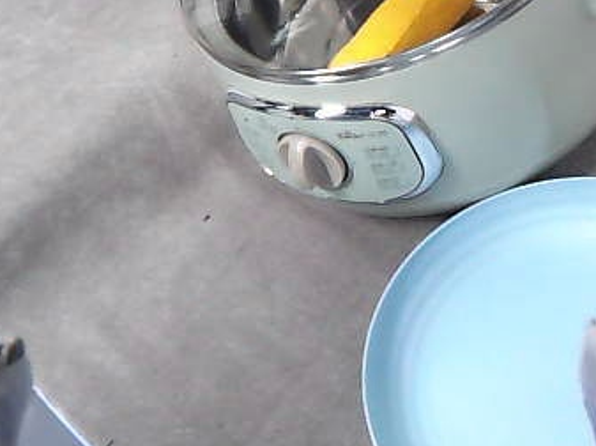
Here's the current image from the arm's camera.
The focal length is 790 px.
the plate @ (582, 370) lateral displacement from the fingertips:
right: 4.5 cm
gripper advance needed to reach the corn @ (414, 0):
35.3 cm
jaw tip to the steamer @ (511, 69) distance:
27.1 cm
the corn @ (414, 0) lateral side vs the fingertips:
right
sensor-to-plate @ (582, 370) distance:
13.4 cm
